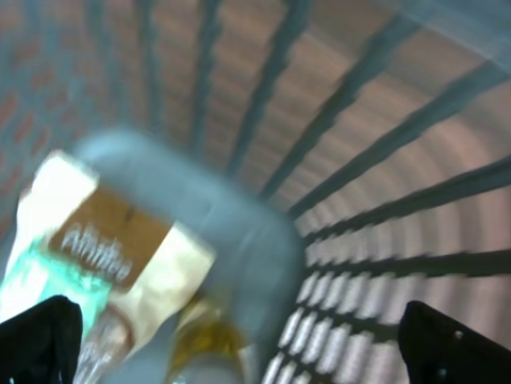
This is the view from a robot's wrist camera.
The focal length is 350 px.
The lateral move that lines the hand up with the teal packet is 4.9 inches to the left.
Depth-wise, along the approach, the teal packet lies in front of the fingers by 4.0 inches.
